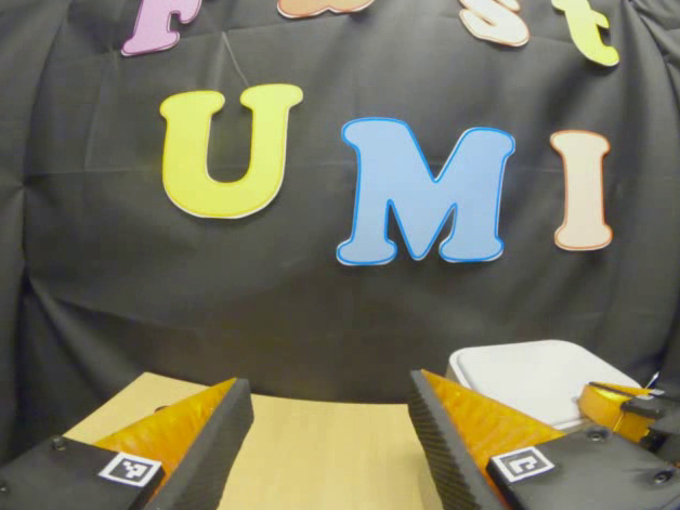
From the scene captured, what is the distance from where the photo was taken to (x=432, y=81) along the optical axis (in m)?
0.703

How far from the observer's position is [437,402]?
121 millimetres

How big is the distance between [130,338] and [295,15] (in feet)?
3.552

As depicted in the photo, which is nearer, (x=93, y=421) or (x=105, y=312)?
(x=93, y=421)

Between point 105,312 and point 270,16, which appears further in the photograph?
point 105,312

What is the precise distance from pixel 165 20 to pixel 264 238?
80.5 cm

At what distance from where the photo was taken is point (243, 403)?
0.135 m

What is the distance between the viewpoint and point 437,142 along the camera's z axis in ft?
2.359

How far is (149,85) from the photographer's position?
71.2cm

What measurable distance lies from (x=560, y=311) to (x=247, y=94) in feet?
3.234

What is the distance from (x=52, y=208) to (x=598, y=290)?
1558 millimetres

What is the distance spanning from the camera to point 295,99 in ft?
2.338

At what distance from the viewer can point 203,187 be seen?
73.4 cm

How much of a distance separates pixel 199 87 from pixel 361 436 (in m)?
1.000

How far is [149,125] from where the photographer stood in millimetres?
723

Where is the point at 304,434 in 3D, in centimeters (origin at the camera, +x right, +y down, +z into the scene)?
(-7.0, 44.2, 65.4)

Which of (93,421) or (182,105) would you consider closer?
(93,421)

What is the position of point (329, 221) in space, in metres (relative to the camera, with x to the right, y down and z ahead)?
(-0.022, -0.082, 0.743)

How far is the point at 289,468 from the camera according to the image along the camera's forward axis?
53.4 centimetres

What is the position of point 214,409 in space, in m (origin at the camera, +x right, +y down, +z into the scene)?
(-0.046, 0.068, 0.115)

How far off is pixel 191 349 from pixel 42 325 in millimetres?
581
